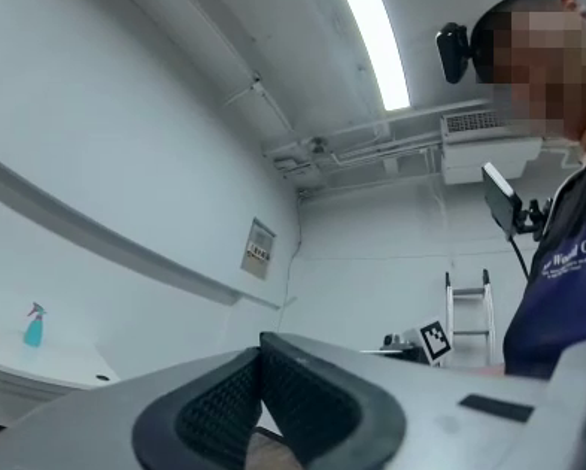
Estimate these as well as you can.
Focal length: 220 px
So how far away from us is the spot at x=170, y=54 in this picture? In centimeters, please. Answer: 142.7 centimeters
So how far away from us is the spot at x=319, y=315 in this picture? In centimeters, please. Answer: 251.4 centimeters
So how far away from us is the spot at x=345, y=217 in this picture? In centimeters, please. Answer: 297.2 centimeters
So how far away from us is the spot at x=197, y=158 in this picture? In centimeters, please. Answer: 171.5 centimeters
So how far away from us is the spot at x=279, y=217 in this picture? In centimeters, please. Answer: 280.7 centimeters
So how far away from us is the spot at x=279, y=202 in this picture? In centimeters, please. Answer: 283.5 centimeters
